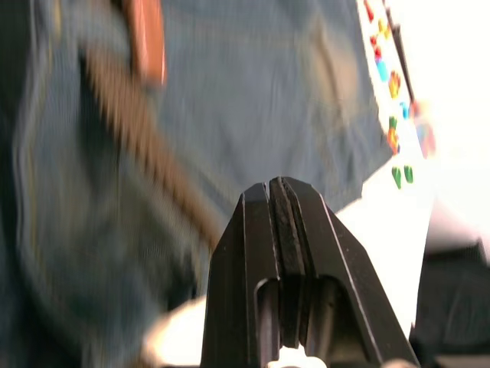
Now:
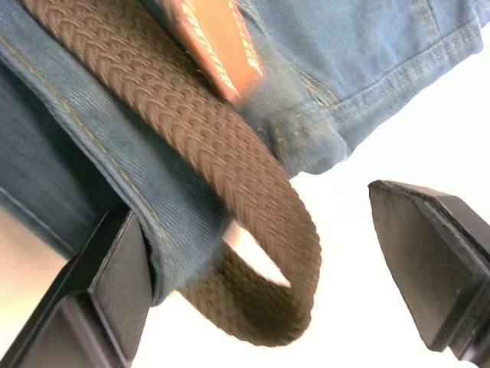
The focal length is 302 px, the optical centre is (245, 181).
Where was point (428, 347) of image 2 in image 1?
out of view
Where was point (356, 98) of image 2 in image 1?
hidden
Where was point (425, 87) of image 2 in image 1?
hidden
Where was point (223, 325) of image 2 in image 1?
out of view
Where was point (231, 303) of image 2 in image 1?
out of view
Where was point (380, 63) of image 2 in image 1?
hidden
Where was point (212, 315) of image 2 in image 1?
out of view
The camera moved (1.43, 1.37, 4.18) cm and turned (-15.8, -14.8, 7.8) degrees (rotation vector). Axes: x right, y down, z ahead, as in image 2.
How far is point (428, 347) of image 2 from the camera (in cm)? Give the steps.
Same point in image 1: out of view, so can't triangulate
Depth ≈ 7.1 cm
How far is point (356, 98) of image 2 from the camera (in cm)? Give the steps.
Same point in image 1: hidden, so can't triangulate
Depth ≈ 17.0 cm
